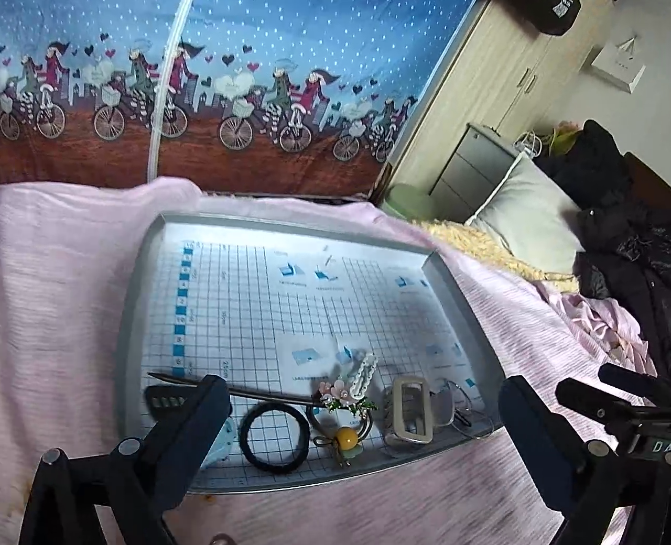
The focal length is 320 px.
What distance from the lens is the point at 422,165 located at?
1.205 metres

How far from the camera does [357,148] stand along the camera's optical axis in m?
1.015

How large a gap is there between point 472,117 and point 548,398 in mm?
1112

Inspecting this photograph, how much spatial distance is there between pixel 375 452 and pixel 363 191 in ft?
3.501

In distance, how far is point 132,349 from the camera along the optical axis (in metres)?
0.207

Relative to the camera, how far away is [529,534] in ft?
0.628

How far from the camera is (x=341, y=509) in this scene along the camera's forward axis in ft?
0.638

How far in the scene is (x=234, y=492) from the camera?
6.70 inches

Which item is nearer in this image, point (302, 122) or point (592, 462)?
point (592, 462)

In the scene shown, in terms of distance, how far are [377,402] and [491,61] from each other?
1.221 meters

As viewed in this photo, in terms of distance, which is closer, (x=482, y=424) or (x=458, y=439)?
(x=458, y=439)

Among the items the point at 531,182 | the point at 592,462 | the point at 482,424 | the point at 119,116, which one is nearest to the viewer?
the point at 592,462

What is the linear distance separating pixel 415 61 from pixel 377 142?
317 mm

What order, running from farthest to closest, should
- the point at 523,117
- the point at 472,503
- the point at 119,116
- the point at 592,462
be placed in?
the point at 523,117 → the point at 119,116 → the point at 472,503 → the point at 592,462

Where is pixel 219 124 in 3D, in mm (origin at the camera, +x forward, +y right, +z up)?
(769, -320, 399)

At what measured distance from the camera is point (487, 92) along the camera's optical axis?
1001 mm

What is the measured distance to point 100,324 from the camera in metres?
0.213

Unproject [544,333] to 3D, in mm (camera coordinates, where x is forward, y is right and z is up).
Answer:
(432, 335, -95)

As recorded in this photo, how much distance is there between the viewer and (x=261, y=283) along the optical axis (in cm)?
31.7

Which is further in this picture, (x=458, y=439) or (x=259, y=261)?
(x=259, y=261)

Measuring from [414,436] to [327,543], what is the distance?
0.365 feet

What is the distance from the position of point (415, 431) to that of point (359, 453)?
0.051 metres

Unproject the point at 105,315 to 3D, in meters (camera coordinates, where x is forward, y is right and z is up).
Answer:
(0.219, -0.195, -0.034)
